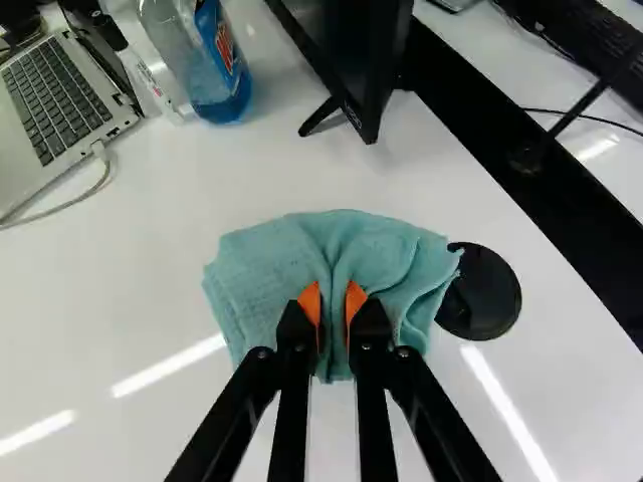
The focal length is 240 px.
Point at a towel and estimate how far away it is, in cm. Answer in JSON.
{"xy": [265, 275], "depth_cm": 20.0}
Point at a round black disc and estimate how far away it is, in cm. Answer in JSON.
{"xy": [480, 292], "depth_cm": 21.4}
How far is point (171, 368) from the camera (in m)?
0.20
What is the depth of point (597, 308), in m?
0.20
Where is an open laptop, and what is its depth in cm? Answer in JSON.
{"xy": [60, 111], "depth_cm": 30.1}
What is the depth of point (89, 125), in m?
0.29
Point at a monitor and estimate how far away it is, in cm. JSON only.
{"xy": [347, 51], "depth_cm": 18.6}
